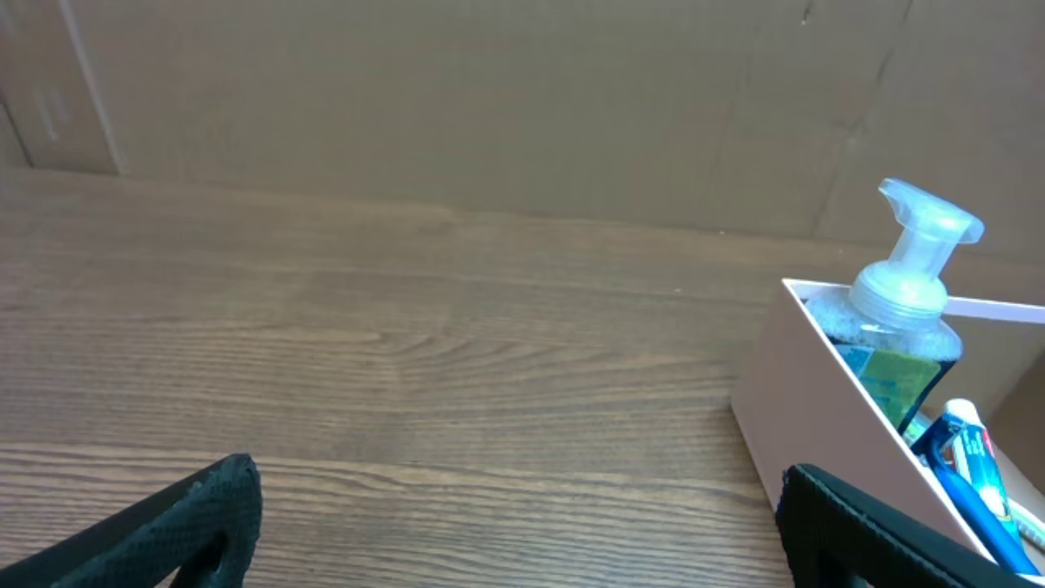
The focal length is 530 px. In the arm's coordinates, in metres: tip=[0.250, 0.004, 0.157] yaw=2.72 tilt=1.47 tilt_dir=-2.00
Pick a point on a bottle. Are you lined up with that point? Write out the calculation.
Bottle: pixel (898, 345)
Going straight down, the gripper lands: below the picture
Gap right in the picture ≈ 0.208 m
Gap up in the picture ≈ 0.160 m
Picture right, in the arm's axes = (cos(yaw), sin(yaw)) = (cos(2.72), sin(2.72)) = (-0.912, 0.409)
Picture up, in the arm's axes = (-sin(yaw), cos(yaw)) = (-0.409, -0.912)
Move = gap right · picture right + gap up · picture up = 0.208 · (-0.912, 0.409) + 0.160 · (-0.409, -0.912) = (-0.255, -0.061) m
Goal = tip + move = (0.250, 0.004) + (-0.255, -0.061) = (-0.005, -0.057) m
Distance to move = √((-0.255)² + (-0.061)²) = 0.262 m
Lined up (within 0.02 m)? 0.262 ≥ 0.02, so no
